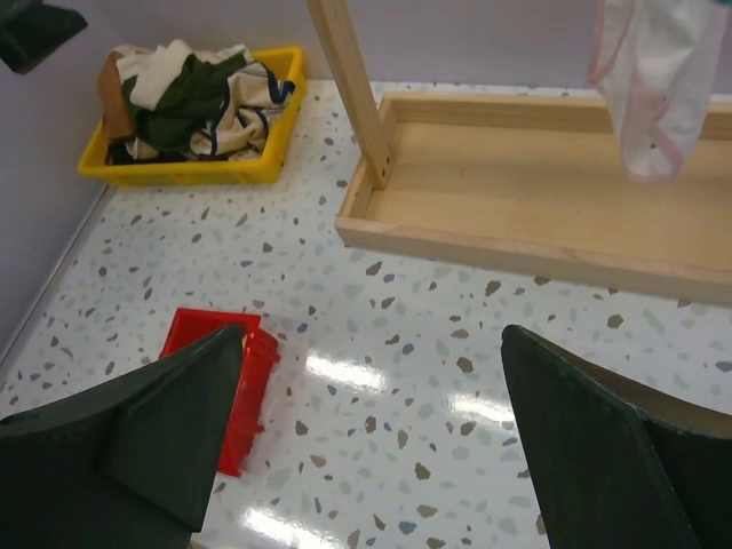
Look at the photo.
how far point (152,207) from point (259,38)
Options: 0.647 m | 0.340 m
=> 0.340 m
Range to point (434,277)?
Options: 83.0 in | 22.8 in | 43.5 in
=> 22.8 in
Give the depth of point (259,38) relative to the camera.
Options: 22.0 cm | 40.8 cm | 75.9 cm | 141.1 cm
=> 75.9 cm
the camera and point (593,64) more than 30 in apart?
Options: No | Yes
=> No
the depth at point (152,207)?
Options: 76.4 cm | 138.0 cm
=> 76.4 cm
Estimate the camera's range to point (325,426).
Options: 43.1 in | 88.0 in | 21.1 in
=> 21.1 in
